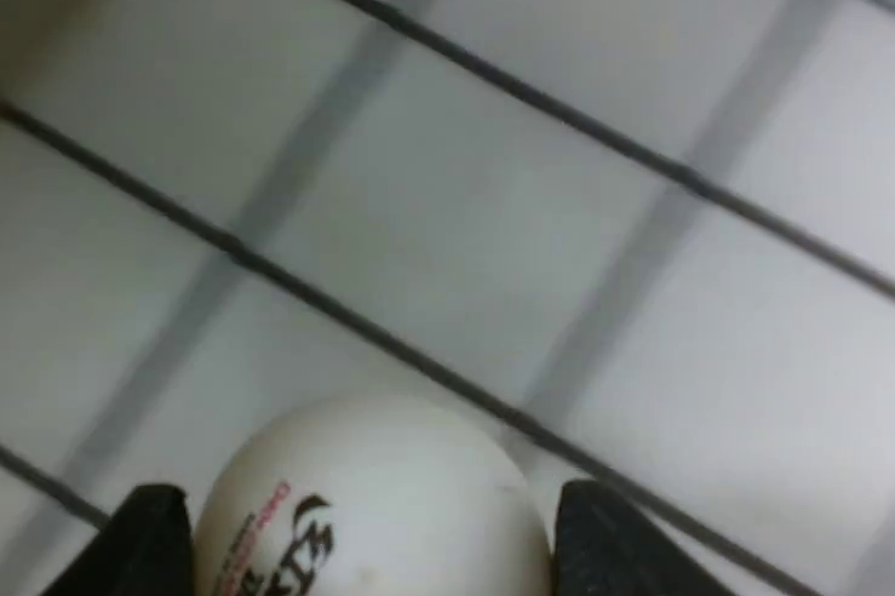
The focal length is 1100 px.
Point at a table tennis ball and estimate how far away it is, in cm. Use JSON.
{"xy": [372, 533], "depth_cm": 9.9}
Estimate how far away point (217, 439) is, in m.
0.147
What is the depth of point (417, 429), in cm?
10.8
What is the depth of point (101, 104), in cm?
15.5
